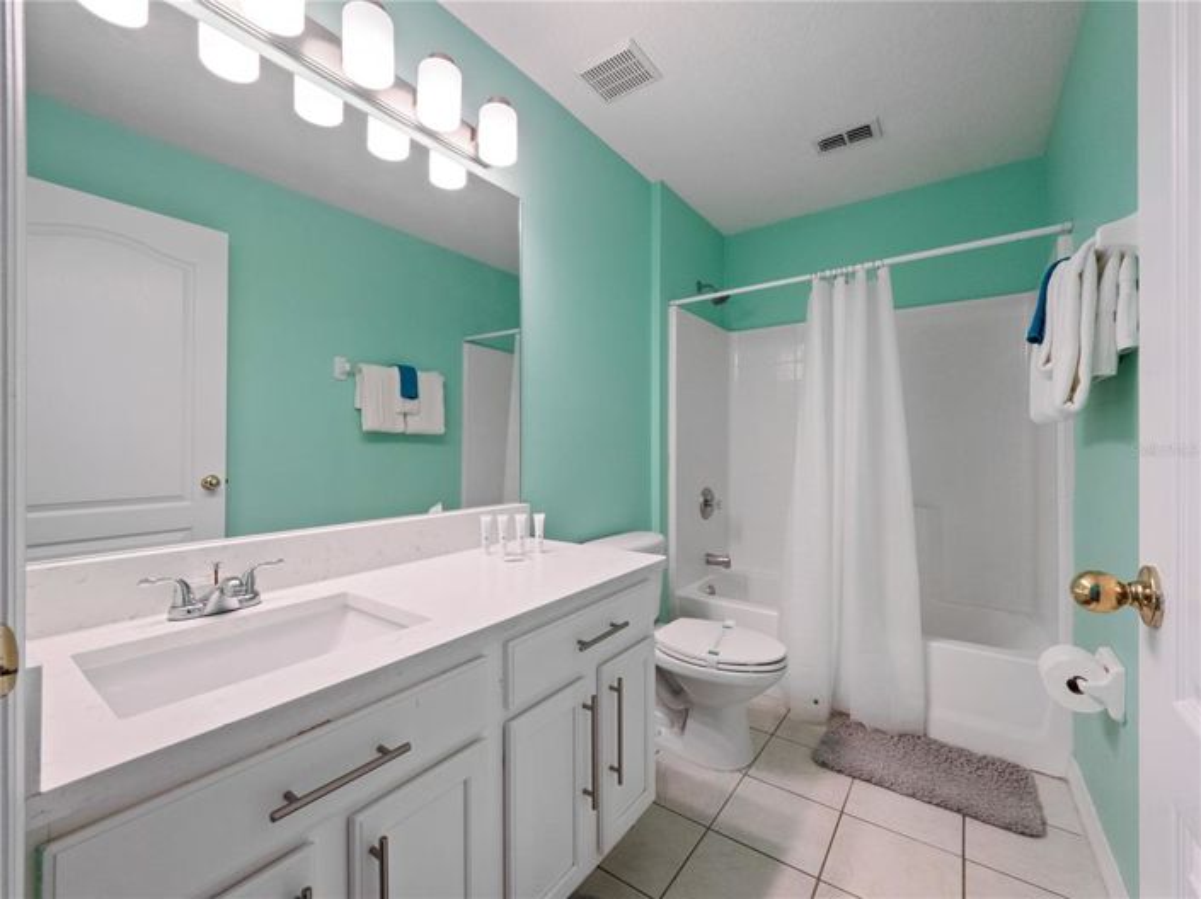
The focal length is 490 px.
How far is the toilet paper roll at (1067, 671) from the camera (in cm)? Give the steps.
Edge pixels: (1071, 645), (1071, 712)
Physical span ≈ 16.9 cm
Span in the image = 712 - 645 = 67 px
Depth = focal length * physical span / span in the image = 490 * 16.9 / 67 = 123.6 cm
